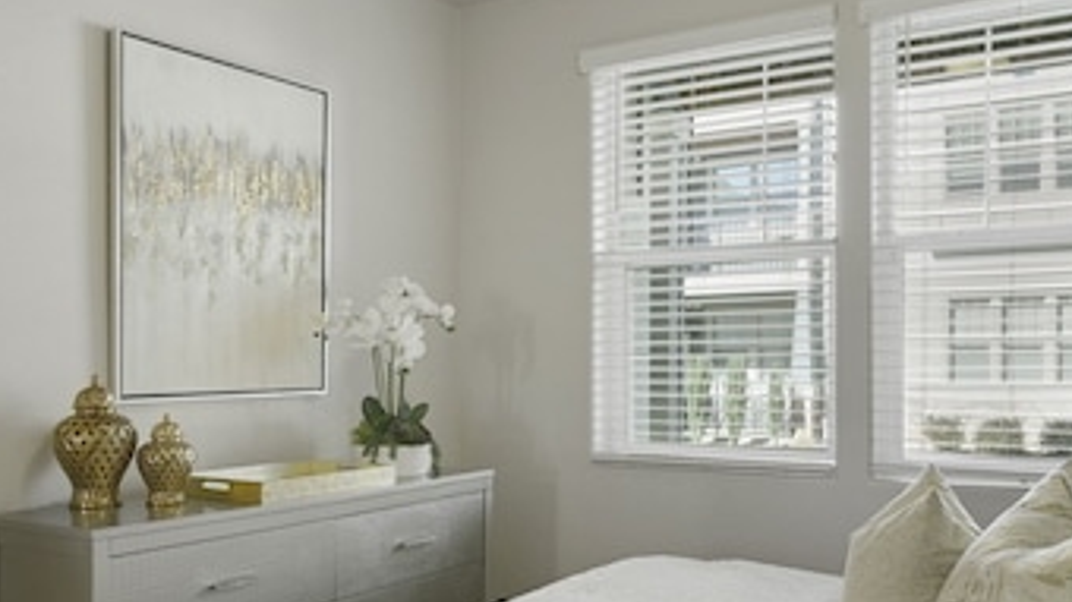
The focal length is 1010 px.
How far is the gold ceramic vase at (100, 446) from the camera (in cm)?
259.6
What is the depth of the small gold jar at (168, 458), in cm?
266.8
